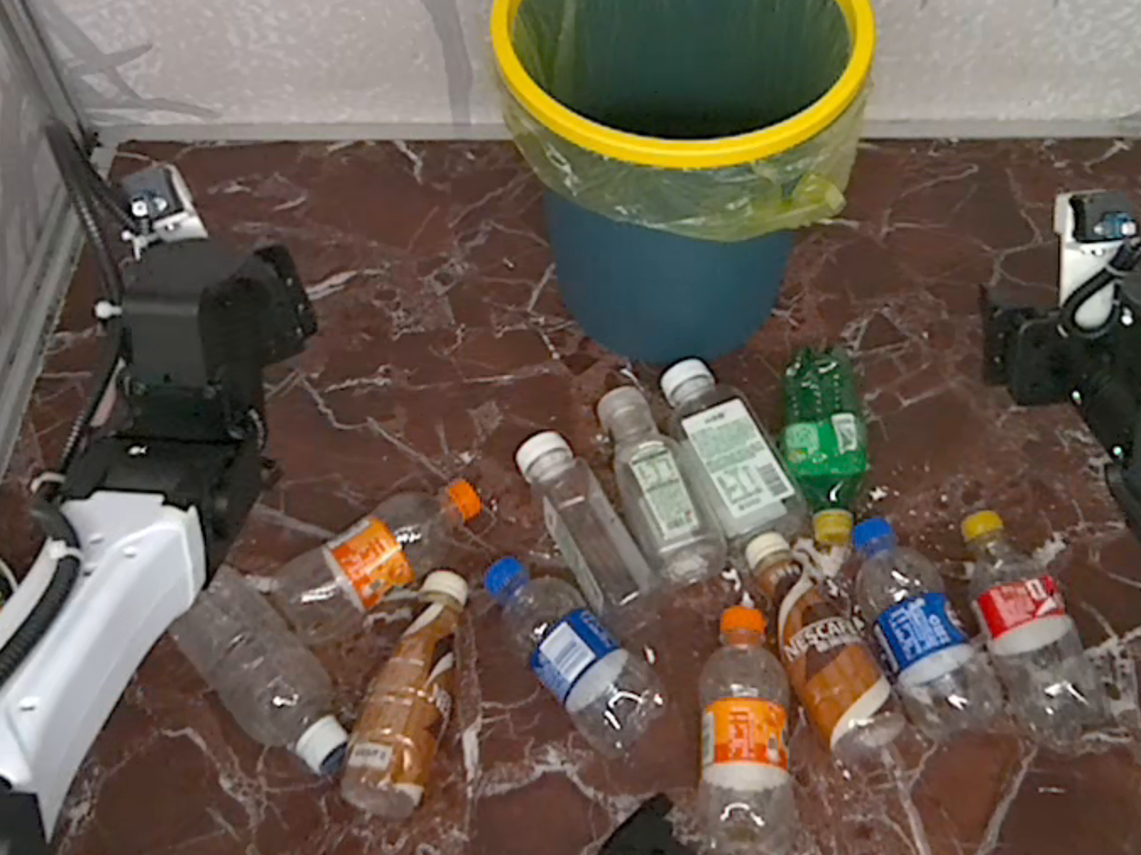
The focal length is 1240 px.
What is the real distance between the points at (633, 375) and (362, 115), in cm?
42.7
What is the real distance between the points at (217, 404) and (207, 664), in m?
0.296
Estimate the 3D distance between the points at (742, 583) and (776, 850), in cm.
19.2
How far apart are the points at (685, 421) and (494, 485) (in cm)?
16.1
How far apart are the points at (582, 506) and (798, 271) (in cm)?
30.8
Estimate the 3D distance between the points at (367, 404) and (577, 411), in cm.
17.6
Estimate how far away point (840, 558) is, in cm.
95.4
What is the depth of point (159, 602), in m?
0.569
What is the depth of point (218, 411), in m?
0.651
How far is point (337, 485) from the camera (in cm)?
99.6
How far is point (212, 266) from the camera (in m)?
0.658
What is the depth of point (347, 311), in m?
1.105
